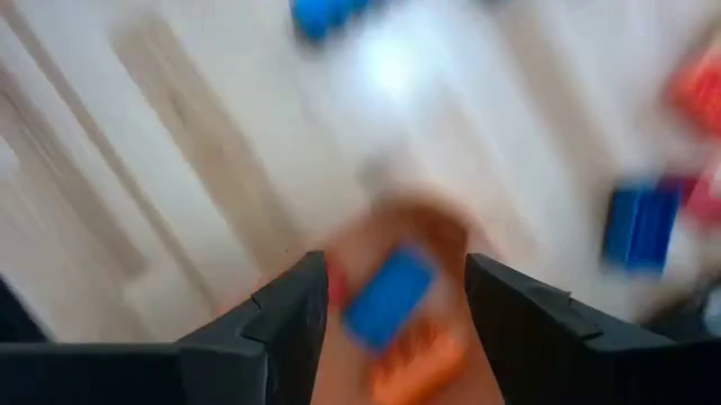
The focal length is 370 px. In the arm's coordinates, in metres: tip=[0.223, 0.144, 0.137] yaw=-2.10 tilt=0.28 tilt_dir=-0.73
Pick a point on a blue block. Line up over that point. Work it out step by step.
Blue block: pixel (389, 295)
Where the gripper would land: (369, 211)
Gap right in the picture ≈ 0.013 m
Gap up in the picture ≈ -0.055 m
Picture right, in the arm's axes = (cos(yaw), sin(yaw)) = (cos(-2.10), sin(-2.10)) = (-0.505, -0.863)
Picture up, in the arm's axes = (-sin(yaw), cos(yaw)) = (0.863, -0.505)
Move = gap right * picture right + gap up * picture up = 0.013 * (-0.505, -0.863) + (-0.055) * (0.863, -0.505) = (-0.054, 0.017) m
Target = tip + move = (0.223, 0.144) + (-0.054, 0.017) = (0.169, 0.161) m
Distance to move = sqrt((-0.054)^2 + 0.017^2) = 0.057 m
Already lined up (within 0.02 m)? 0.057 >= 0.02, so no
